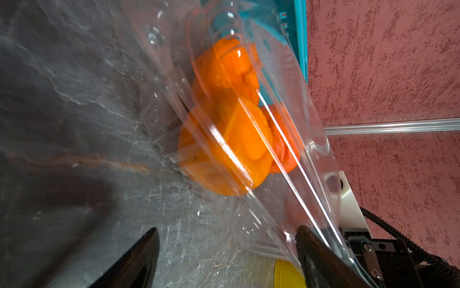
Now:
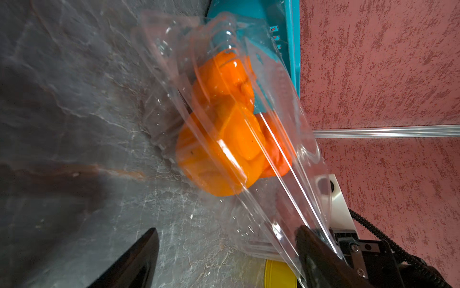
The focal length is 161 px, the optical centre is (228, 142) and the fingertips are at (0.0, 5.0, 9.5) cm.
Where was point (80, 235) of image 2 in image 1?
[81, 228]
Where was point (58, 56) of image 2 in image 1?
[55, 39]
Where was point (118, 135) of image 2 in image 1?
[120, 125]
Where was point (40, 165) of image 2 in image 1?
[37, 153]
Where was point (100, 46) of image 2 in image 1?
[100, 31]
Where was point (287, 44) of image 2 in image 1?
[296, 29]
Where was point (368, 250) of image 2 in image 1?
[383, 249]
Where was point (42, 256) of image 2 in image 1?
[40, 250]
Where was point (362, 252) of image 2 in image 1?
[375, 251]
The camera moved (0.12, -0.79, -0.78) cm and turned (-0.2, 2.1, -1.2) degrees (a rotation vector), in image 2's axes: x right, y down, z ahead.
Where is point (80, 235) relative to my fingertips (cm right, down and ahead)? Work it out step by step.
Same point in image 1: (81, 228)
Lens distortion: small
With the camera's turn undone = (81, 228) rotated by (0.2, -2.1, 1.2) degrees = (68, 227)
Parallax in x = 68 - 80 = -12 px
Pixels from centre = 68 - 228 = -160 px
Depth = (focal length × move right - pixels from centre × move ahead) / parallax = (161 × 0.12 - (-160) × (-0.78)) / (-12) = (19.32 - 124.8) / (-12) = -105.48 / (-12) = 8.8 cm
Right of the camera ≈ -8.1 cm
Down from the camera ≈ 4.7 cm
Offset = (right, down, depth) - fingertips = (-8.1, 4.7, 8.8) - (0.0, 5.0, 9.5) = (-8.1, -0.3, -0.7) cm
If I closed now, would that point be between the fingertips? no
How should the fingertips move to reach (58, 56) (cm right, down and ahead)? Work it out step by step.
Same point in image 1: (55, 39)
Lens distortion: small
With the camera's turn undone = (55, 39) rotated by (0.2, -2.1, 1.2) degrees = (44, 30)
Parallax in y = 30 - 56 = -26 px
Pixels from centre = 30 - 142 = -112 px
Depth = (focal length × move down - pixels from centre × move ahead) / parallax = (161 × (-0.79) - (-112) × (-0.78)) / (-26) = (-127.19 - 87.36) / (-26) = -214.55 / (-26) = 8.3 cm
Right of the camera ≈ -8.8 cm
Down from the camera ≈ -4.1 cm
Offset = (right, down, depth) - fingertips = (-8.8, -4.1, 8.3) - (0.0, 5.0, 9.5) = (-8.8, -9.1, -1.2) cm
If I closed now, would that point be between the fingertips? no
